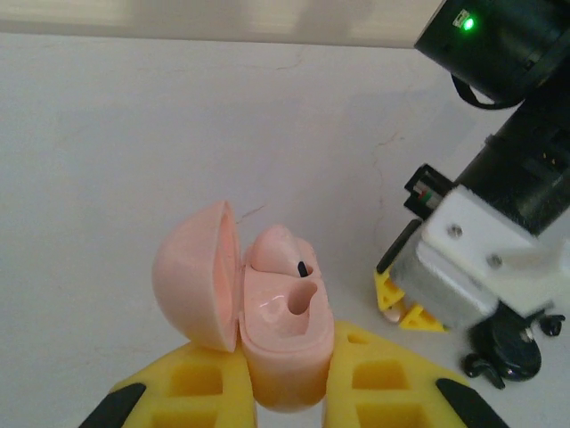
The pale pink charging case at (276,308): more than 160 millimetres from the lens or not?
no

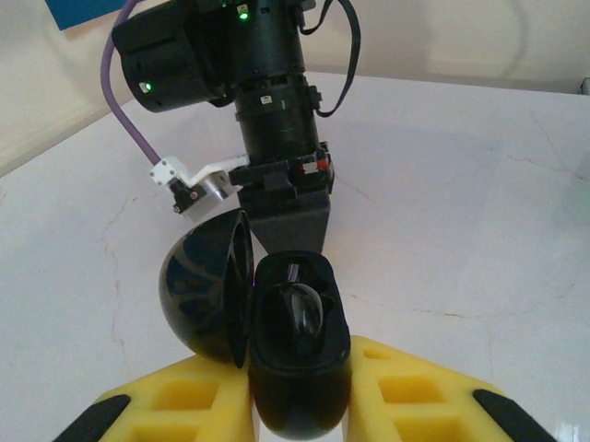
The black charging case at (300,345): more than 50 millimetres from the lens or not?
yes

